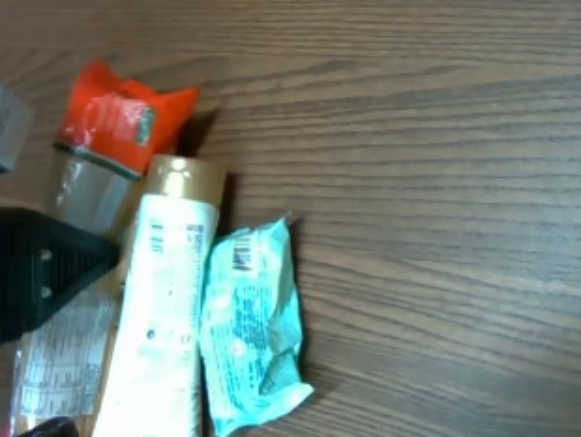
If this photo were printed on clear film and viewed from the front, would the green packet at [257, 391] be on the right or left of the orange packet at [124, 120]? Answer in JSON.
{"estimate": "right"}
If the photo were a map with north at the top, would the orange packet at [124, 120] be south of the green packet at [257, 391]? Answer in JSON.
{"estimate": "no"}
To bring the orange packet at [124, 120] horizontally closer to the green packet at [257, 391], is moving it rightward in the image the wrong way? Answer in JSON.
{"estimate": "no"}
